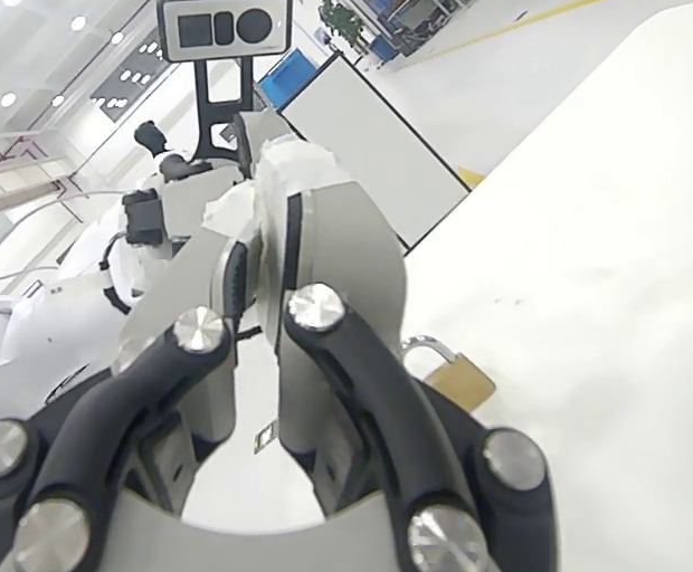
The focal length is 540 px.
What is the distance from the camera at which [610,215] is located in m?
0.429

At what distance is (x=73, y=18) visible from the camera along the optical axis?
15.138ft

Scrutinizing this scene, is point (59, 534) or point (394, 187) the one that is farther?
point (394, 187)

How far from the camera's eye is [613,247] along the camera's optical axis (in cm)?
40.3

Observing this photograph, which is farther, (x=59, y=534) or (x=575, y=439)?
(x=575, y=439)

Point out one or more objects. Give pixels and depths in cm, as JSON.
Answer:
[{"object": "brass padlock", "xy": [457, 378], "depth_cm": 39.0}]

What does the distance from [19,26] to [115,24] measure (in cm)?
134.9

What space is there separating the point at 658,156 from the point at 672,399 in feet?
0.727

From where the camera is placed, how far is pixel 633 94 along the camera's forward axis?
1.736 ft

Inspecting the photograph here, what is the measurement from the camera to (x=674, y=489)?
0.260m

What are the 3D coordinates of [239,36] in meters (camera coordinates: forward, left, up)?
(0.240, 0.047, 0.118)

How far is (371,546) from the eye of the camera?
0.225 ft

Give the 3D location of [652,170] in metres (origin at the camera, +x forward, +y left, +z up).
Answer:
(0.432, -0.224, 0.085)

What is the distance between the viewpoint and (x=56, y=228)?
520.7 centimetres

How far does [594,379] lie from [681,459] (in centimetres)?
7.1

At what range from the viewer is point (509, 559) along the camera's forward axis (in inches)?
2.84

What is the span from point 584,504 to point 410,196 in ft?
5.669

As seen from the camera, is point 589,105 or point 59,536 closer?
point 59,536
